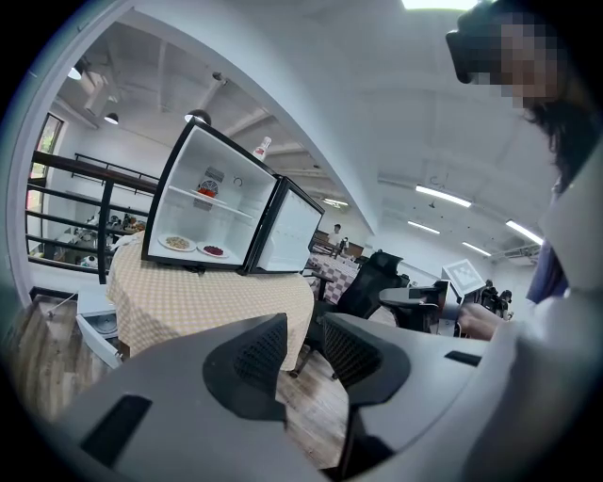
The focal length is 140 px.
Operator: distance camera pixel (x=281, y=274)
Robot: Close to 33.7 inches.
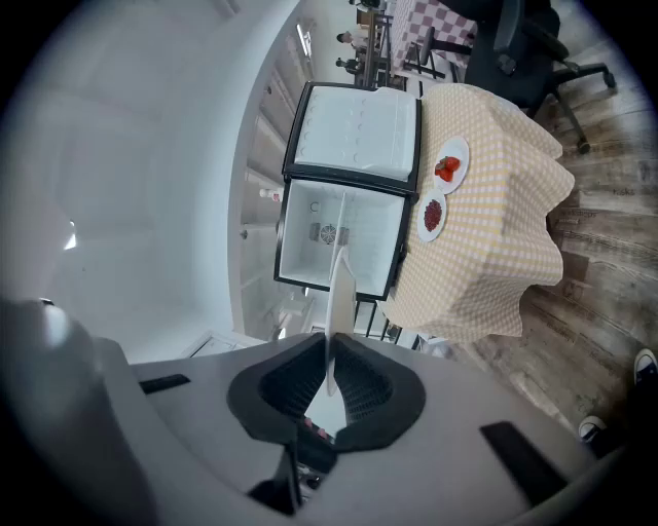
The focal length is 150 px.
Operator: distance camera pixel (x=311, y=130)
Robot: Close to 17.9 inches.
